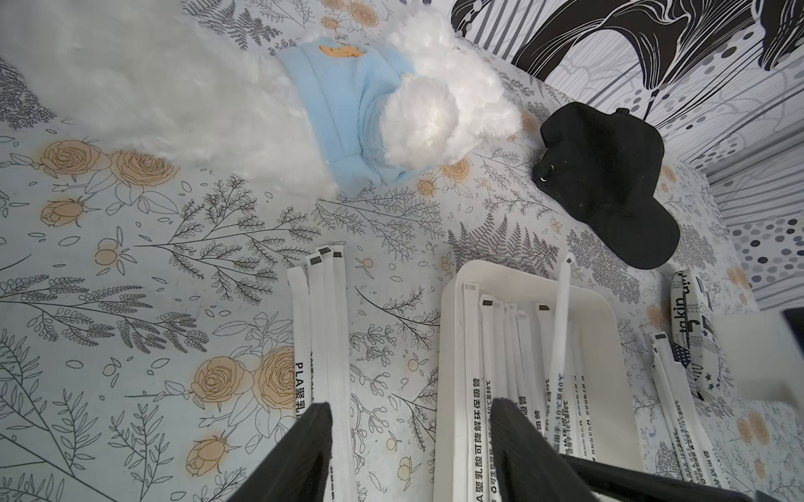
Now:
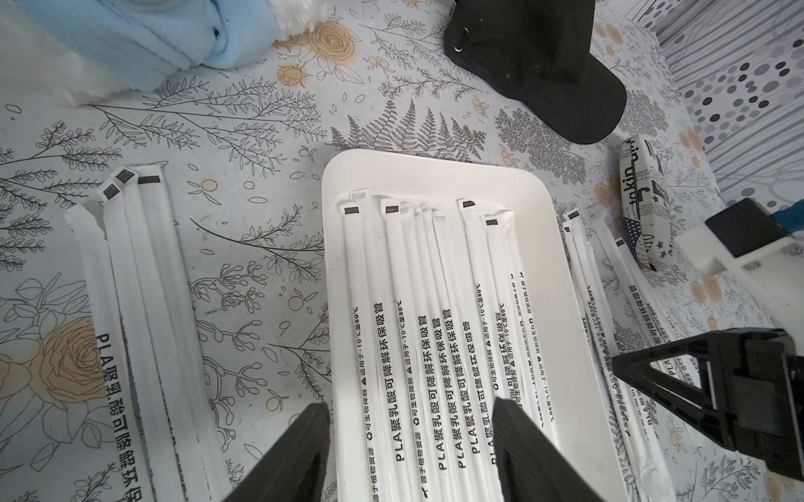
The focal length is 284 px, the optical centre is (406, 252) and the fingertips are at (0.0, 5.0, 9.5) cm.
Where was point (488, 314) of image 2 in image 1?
[555, 408]
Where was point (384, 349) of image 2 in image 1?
[477, 419]
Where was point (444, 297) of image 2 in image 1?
[521, 385]
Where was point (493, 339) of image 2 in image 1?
[558, 432]
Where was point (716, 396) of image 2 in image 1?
out of view
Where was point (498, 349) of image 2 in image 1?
[562, 442]
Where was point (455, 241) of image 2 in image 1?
[532, 338]
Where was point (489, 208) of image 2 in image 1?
[561, 316]
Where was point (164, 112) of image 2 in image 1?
[347, 206]
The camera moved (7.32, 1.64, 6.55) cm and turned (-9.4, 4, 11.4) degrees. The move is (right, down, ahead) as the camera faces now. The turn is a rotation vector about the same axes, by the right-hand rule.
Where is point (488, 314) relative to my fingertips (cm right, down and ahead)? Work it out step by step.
Same point in image 1: (555, 408)
Lens distortion: small
Corrected for the turn = (555, 408) rotated by (9.4, -4, -11.4) degrees = (543, 321)
Disparity in x = 543 - 488 = 55 px
Pixels from centre = 543 - 406 = 137 px
Depth = (focal length * move right - pixels from centre * move ahead) / disparity = (284 * 7.32 - 137 * 6.55) / 55 = (2078.88 - 897.35) / 55 = 1181.53 / 55 = 21.5 cm
Right of the camera: about 6.2 cm
Down from the camera: about 4.4 cm
Offset = (right, down, depth) - fingertips = (6.2, 4.4, 21.5) - (0.0, 5.0, 9.5) = (6.2, -0.6, 12.0) cm
Between the fingers? no
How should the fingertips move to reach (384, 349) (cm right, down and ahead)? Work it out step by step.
Same point in image 1: (477, 419)
Lens distortion: small
Corrected for the turn = (477, 419) rotated by (9.4, -4, -11.4) degrees = (476, 346)
Disparity in x = 476 - 384 = 92 px
Pixels from centre = 476 - 406 = 70 px
Depth = (focal length * move right - pixels from centre * move ahead) / disparity = (284 * 7.32 - 70 * 6.55) / 92 = (2078.88 - 458.5) / 92 = 1620.38 / 92 = 17.6 cm
Right of the camera: about -1.4 cm
Down from the camera: about 5.7 cm
Offset = (right, down, depth) - fingertips = (-1.4, 5.7, 17.6) - (0.0, 5.0, 9.5) = (-1.4, 0.7, 8.1) cm
Between the fingers? no
